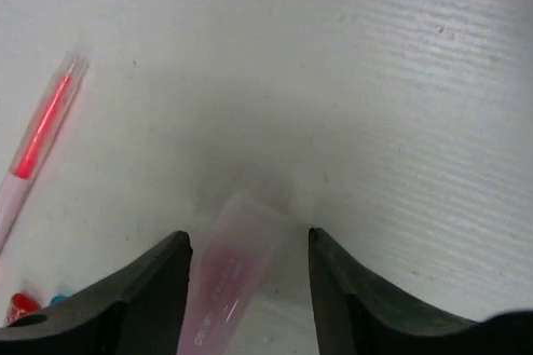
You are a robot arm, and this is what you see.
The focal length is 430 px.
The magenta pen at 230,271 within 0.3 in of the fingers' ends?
Nope.

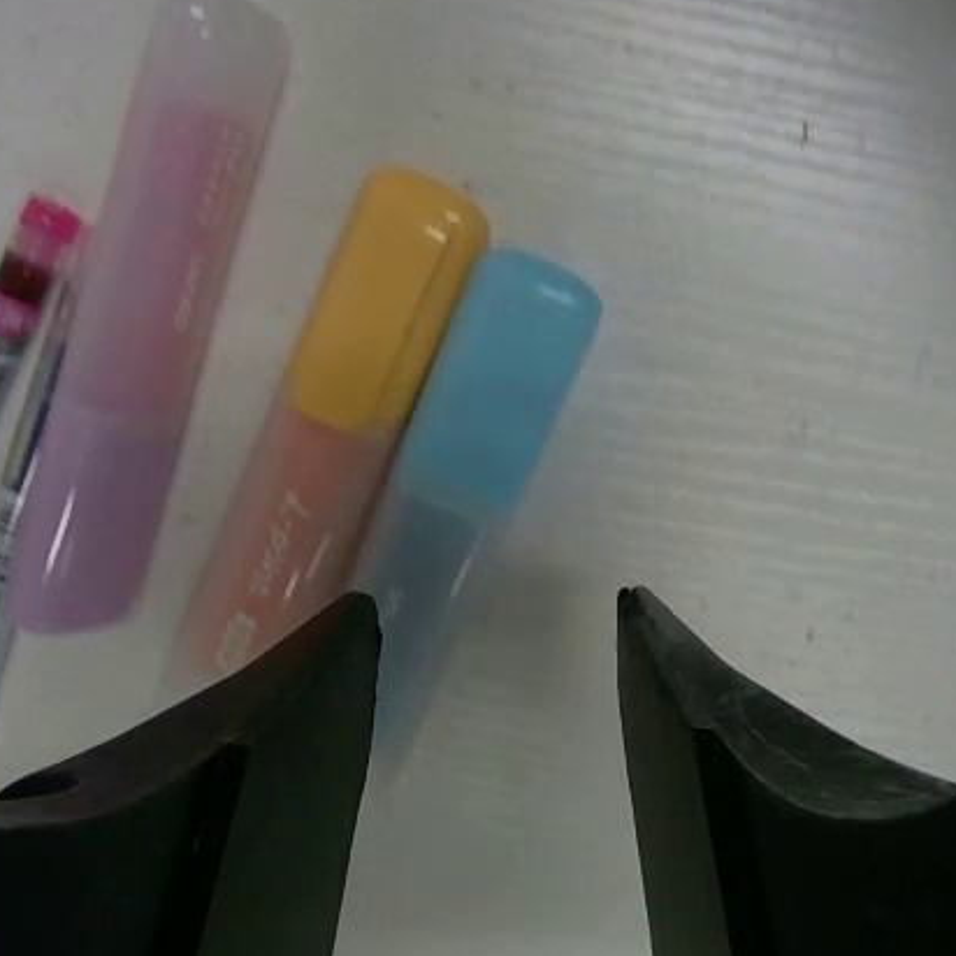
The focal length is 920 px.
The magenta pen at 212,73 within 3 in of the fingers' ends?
Nope.

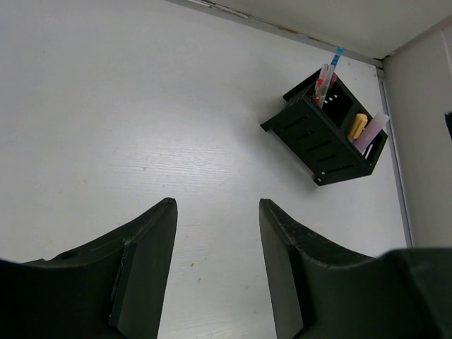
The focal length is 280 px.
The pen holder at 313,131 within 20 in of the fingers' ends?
Yep.

